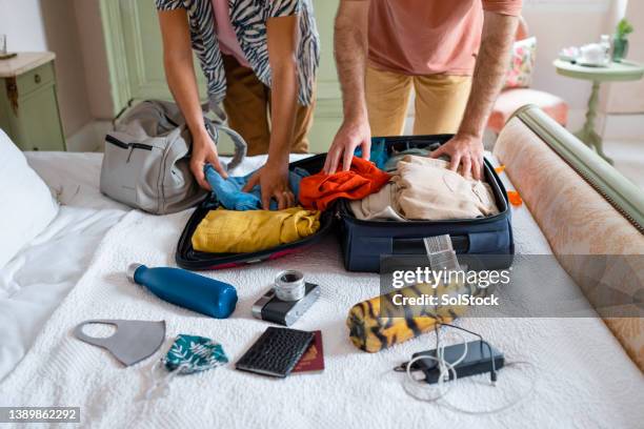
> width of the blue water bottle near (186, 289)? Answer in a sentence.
The width across the blue water bottle near (186, 289) works out to 7 cm.
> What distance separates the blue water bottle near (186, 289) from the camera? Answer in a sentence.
Seen from the camera, the blue water bottle near (186, 289) lies at a depth of 192 cm.
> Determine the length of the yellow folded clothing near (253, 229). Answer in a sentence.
Tip to tip, the yellow folded clothing near (253, 229) measures about 29 cm.
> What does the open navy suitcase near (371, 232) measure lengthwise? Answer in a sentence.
Judging from the image, the open navy suitcase near (371, 232) is about 74 cm long.
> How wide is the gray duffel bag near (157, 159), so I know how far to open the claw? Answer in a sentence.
From the image, the width of the gray duffel bag near (157, 159) is estimated at 30 cm.
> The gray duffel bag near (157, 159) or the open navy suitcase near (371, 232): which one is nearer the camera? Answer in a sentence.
Depth-wise, of the gray duffel bag near (157, 159) and the open navy suitcase near (371, 232), the nearer is the open navy suitcase.
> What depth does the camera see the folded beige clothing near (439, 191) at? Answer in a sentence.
The z-distance from the camera to the folded beige clothing near (439, 191) is 204 cm.
